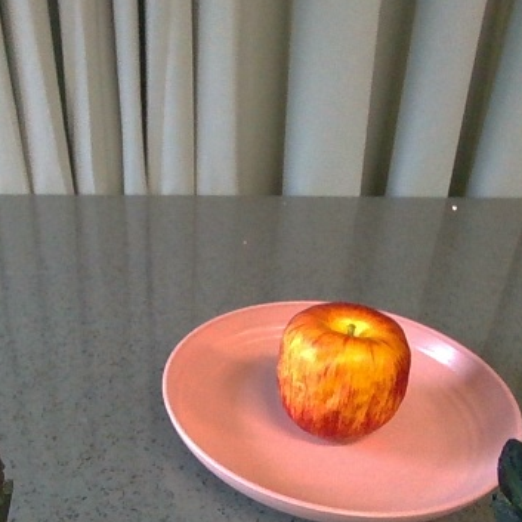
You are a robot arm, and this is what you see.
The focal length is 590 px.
Operator: How far the fingers are from the apple at (342, 371), in mm? No need to be exact. Answer in JSON.
Robot: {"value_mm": 199}
Operator: Could you estimate how far the plate at (231, 420) is from the fingertips of the gripper, in mm? No need to be exact. Answer in JSON.
Robot: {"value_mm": 241}
